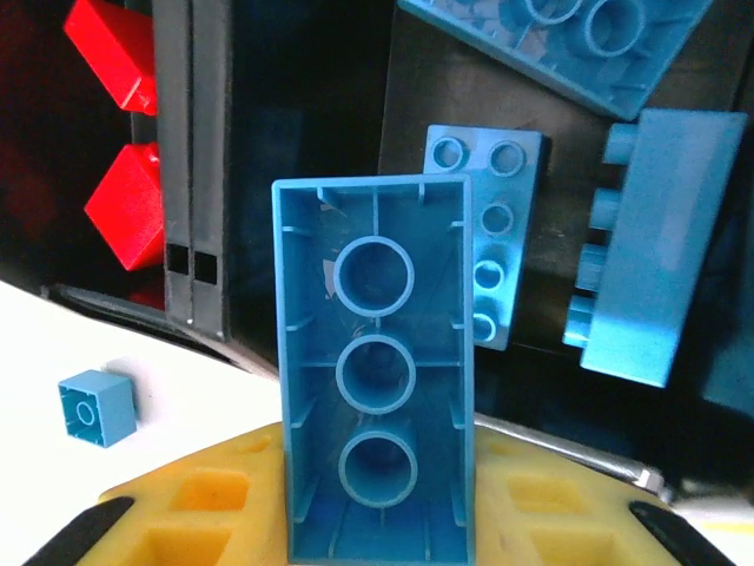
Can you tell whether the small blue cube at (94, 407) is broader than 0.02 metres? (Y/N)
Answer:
Y
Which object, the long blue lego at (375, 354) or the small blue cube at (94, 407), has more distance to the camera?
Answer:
the small blue cube
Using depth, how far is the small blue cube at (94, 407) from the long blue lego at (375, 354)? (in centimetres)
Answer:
22.0 centimetres
